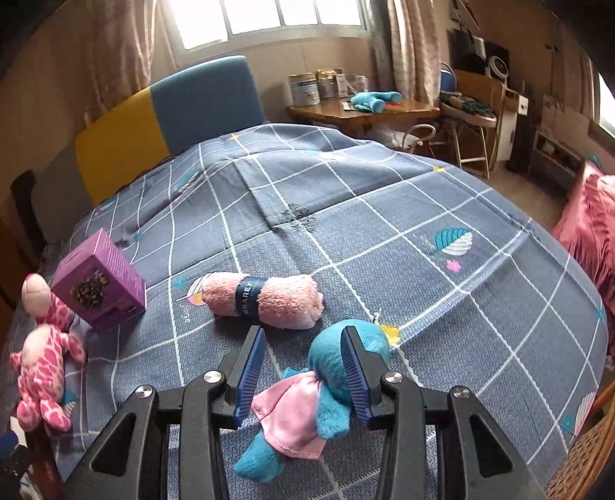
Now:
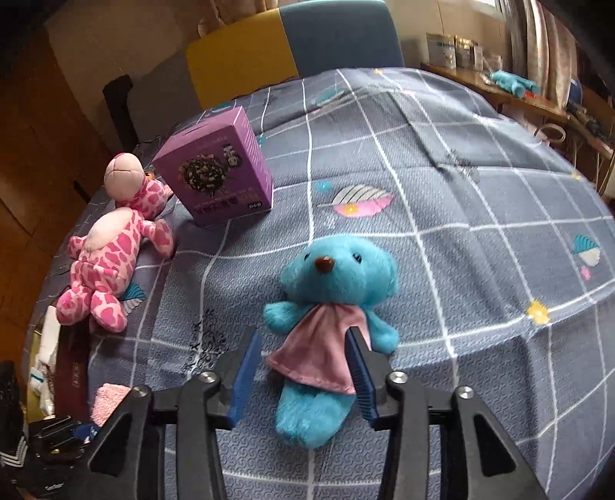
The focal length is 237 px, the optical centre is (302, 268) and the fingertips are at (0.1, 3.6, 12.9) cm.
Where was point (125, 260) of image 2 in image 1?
[55, 371]
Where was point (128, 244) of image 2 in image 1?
[54, 357]
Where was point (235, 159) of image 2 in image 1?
[104, 279]
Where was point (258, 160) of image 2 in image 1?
[124, 272]
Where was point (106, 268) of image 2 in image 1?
[43, 380]
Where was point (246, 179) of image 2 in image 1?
[117, 292]
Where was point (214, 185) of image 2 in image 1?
[97, 300]
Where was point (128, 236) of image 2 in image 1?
[52, 350]
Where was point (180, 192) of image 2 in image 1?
[76, 309]
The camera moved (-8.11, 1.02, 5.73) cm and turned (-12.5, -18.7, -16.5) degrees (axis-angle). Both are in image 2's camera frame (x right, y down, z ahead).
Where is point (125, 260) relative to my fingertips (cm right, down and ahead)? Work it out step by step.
Same point in image 1: (55, 371)
Lens distortion: too large to triangulate
Estimated depth ≈ 23.7 cm
Right of the camera ≈ -22.2 cm
Down from the camera ≈ -1.1 cm
From the fingertips = (right, down, depth) - fingertips = (-22.2, -1.1, 23.7) - (0.1, 3.6, 12.9) = (-22.3, -4.7, 10.8) cm
Would closing now pinch that exact spot? no
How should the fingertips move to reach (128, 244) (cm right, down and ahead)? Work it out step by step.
Same point in image 1: (54, 357)
Lens distortion: too large to triangulate
Estimated depth ≈ 24.6 cm
Right of the camera ≈ -22.5 cm
Down from the camera ≈ -3.1 cm
From the fingertips = (right, down, depth) - fingertips = (-22.5, -3.1, 24.6) - (0.1, 3.6, 12.9) = (-22.6, -6.7, 11.7) cm
Would closing now pinch that exact spot? no
